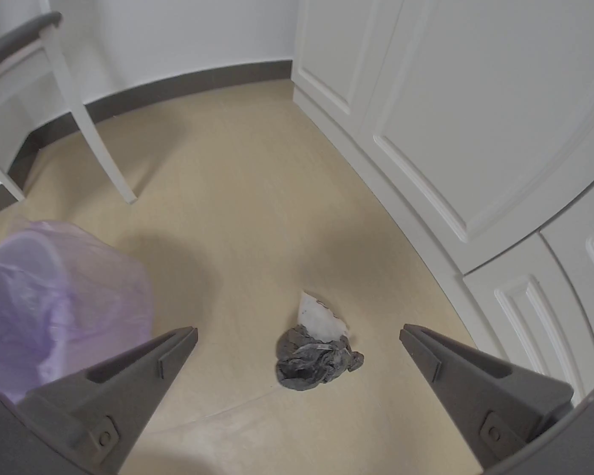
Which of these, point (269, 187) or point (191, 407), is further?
point (269, 187)

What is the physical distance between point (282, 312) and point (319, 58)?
644 mm

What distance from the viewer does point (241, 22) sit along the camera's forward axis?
1.854 ft

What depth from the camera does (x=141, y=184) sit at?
486mm

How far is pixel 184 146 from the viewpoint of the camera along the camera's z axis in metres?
0.569

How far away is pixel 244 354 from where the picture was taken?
344 millimetres

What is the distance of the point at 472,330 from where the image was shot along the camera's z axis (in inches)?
15.25

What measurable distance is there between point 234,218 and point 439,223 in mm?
421

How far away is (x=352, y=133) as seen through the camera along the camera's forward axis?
51.0 cm

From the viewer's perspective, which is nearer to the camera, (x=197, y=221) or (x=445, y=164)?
(x=445, y=164)

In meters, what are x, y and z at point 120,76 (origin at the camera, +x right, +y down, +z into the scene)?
(-0.634, -0.559, 0.523)

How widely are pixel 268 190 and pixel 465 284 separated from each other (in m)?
0.472

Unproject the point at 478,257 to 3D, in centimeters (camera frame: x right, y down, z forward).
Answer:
(31.9, 4.1, 32.2)

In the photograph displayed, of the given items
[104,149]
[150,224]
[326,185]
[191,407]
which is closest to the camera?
[191,407]

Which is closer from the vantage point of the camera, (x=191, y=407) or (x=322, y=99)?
(x=191, y=407)

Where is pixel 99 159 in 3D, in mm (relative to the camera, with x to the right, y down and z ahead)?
(-397, -149, 329)

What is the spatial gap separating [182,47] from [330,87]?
567 millimetres

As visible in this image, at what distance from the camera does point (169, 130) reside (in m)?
0.602

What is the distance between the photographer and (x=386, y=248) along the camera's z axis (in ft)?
1.562

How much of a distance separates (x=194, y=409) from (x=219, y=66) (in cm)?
102.9

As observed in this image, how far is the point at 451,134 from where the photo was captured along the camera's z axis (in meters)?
0.291

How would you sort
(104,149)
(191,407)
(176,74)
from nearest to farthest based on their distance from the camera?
(191,407), (104,149), (176,74)

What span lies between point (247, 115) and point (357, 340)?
28.62 inches
